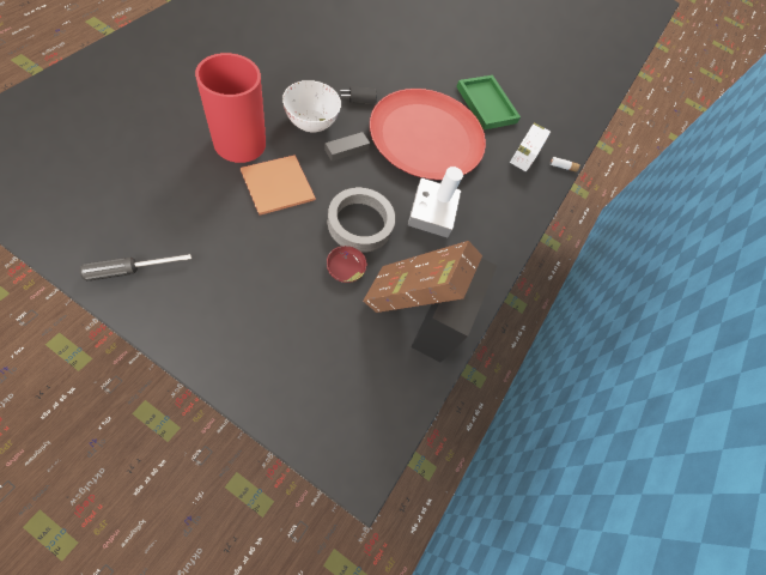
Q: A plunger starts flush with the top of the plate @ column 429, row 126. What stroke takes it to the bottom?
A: 13 millimeters.
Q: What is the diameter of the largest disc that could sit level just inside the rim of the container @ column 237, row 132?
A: 75 millimeters.
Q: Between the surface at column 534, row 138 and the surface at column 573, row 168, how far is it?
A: 97 millimeters.
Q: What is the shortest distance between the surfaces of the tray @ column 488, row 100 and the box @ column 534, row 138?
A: 38 millimeters.
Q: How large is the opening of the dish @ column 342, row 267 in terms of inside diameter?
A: 55 millimeters.
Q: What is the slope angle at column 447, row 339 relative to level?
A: 90°.
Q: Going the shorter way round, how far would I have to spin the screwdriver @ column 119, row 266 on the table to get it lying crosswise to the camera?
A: 16°.
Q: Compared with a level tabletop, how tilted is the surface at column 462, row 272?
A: 30°.
